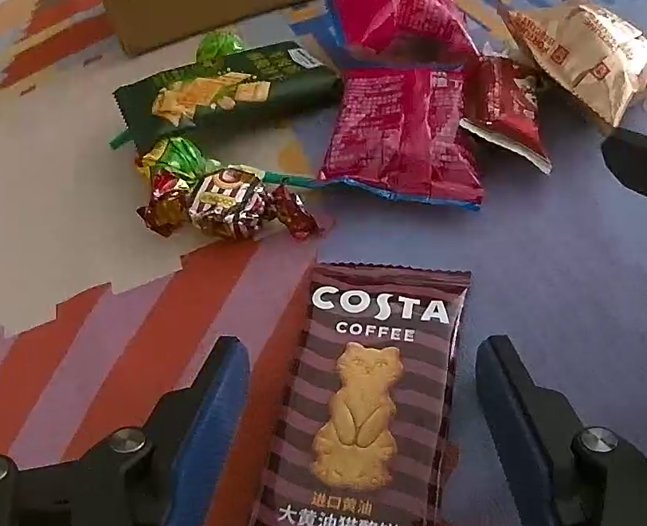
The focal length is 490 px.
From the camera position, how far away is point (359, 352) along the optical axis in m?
0.12

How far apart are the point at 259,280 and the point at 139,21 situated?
0.18 m

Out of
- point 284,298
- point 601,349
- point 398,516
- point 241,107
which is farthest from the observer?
point 241,107

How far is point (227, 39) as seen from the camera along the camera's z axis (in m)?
0.20

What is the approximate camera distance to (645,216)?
139 mm

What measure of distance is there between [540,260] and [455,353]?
0.04 m

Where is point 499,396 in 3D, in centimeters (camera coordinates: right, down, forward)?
(3.5, 2.7, 9.1)

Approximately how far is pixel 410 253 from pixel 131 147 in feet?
0.44

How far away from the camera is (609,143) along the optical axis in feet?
0.35

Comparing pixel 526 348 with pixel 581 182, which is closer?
pixel 526 348

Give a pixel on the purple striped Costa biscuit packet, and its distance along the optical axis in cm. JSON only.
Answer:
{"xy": [360, 429], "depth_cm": 11.1}

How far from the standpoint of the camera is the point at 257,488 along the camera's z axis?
0.11m

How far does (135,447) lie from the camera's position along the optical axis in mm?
76

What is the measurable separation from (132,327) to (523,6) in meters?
0.25

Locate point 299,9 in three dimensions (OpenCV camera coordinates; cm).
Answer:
(-1.6, -14.4, 25.5)

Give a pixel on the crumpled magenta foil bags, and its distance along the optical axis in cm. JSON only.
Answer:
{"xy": [408, 126], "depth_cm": 15.6}

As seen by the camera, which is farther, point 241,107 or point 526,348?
point 241,107

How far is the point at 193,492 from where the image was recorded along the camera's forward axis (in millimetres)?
76

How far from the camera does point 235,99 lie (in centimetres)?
17.1
